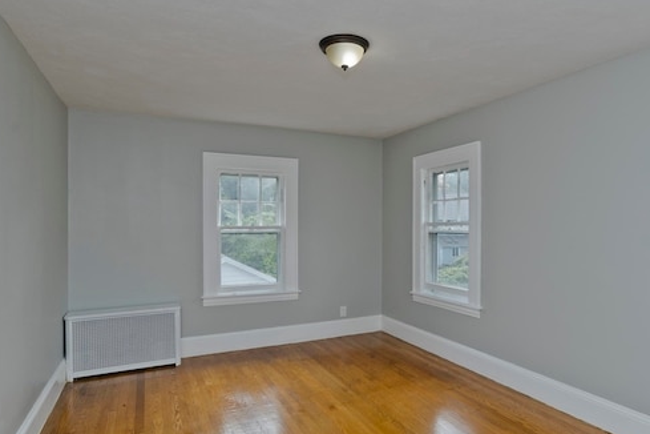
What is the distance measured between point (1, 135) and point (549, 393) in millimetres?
3910

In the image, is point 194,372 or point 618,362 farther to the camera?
point 194,372

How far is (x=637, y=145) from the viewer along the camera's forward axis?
2.66 meters

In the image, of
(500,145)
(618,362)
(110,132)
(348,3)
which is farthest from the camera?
(110,132)

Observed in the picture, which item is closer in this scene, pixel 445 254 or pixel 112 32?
pixel 112 32

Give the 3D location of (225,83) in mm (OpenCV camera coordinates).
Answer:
(-760, -1031, 3543)

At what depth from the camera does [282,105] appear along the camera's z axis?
415 centimetres

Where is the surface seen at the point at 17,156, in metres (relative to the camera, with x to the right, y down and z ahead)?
(-1.79, -0.35, 2.76)

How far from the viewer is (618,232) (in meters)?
2.76

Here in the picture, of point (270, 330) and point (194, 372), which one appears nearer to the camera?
point (194, 372)

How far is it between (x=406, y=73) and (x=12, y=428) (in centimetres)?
332

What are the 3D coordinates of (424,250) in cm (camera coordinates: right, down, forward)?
(113, 39, 484)

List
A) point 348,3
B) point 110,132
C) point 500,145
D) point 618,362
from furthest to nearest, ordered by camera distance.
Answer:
point 110,132 > point 500,145 > point 618,362 > point 348,3

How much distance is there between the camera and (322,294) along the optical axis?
533cm

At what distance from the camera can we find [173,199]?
4.71 metres

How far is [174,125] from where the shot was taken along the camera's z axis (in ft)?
15.6

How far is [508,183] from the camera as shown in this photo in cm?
368

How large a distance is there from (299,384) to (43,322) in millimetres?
2007

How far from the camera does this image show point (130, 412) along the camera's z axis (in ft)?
11.0

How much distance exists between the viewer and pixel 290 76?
3358 millimetres

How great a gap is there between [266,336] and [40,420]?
229cm

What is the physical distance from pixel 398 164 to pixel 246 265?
2.16 metres

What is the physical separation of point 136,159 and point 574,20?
3.98 m
